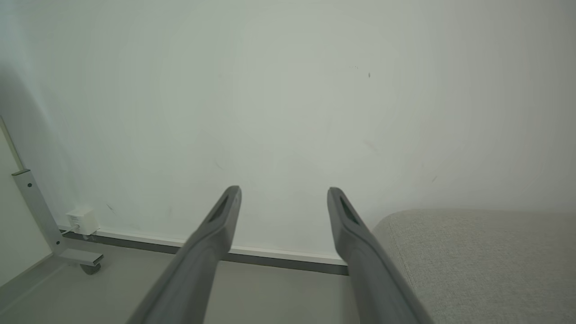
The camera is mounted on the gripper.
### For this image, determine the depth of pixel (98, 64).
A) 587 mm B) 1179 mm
A

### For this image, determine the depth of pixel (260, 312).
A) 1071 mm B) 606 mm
B

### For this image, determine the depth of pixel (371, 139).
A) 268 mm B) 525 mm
B

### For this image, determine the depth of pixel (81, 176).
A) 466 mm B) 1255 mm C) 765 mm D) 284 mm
C

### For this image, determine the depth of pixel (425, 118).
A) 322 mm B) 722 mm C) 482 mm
C

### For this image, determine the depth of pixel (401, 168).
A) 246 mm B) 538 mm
B

